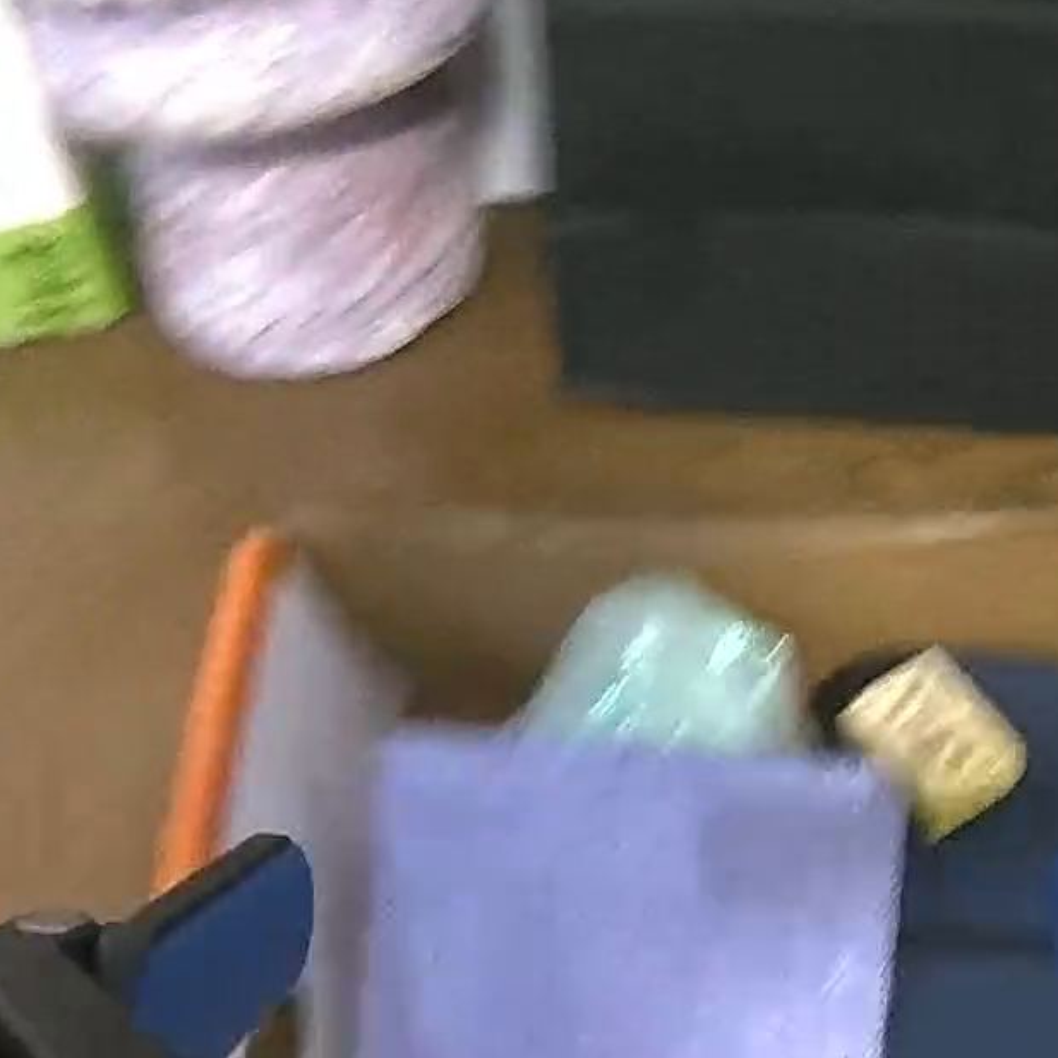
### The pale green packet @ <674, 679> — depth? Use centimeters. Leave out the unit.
23.4

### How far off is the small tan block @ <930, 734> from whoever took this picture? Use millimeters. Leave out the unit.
241

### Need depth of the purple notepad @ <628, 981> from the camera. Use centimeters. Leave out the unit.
21.1

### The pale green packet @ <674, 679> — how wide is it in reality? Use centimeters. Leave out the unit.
3.3

